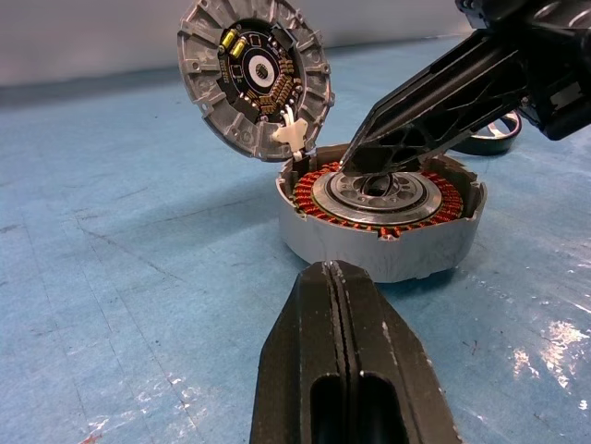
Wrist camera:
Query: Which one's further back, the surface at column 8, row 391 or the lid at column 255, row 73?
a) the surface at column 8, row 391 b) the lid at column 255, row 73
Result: b) the lid at column 255, row 73
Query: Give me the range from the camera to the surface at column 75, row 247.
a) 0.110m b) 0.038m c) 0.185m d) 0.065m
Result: c) 0.185m
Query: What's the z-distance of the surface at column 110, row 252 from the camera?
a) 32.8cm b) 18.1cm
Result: b) 18.1cm
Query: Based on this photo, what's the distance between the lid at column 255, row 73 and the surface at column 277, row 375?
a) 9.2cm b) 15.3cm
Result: b) 15.3cm
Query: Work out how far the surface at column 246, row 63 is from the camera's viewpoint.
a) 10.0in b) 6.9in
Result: b) 6.9in
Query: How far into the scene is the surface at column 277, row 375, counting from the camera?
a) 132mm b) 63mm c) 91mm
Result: b) 63mm
